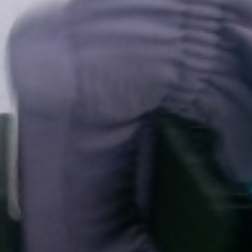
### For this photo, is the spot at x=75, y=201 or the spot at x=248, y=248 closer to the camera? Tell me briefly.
The spot at x=248, y=248 is in front.

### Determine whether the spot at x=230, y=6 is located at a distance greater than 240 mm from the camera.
no

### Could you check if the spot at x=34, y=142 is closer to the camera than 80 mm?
no

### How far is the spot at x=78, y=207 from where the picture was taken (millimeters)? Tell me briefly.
It's roughly 113 mm from the lens.

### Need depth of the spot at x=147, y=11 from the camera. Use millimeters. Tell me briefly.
It's about 122 mm away.

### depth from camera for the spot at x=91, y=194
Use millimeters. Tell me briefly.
It's 114 mm away.

